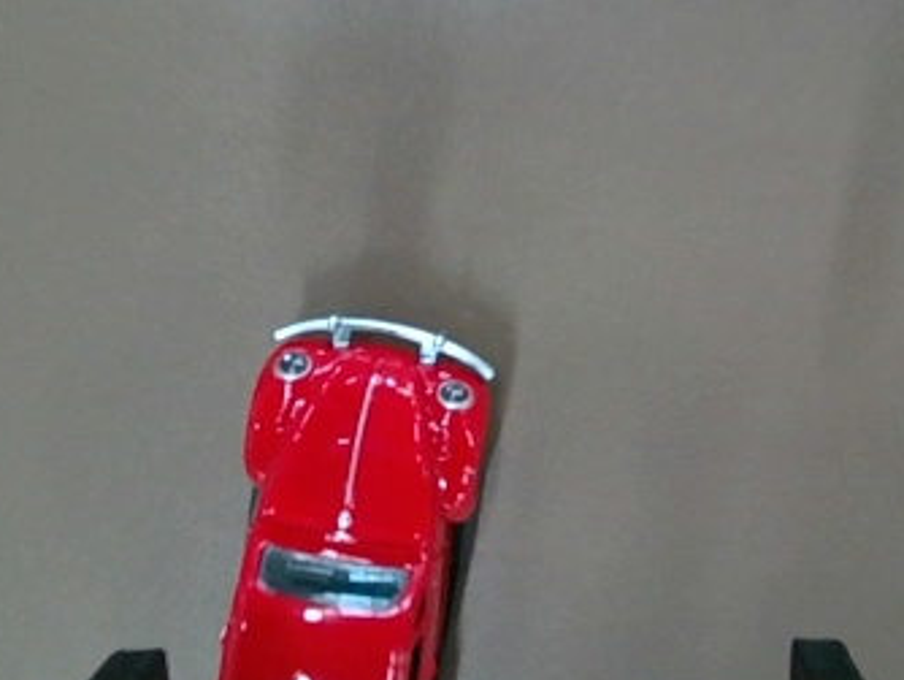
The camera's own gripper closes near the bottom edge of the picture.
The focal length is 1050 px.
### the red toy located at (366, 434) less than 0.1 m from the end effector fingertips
Yes.

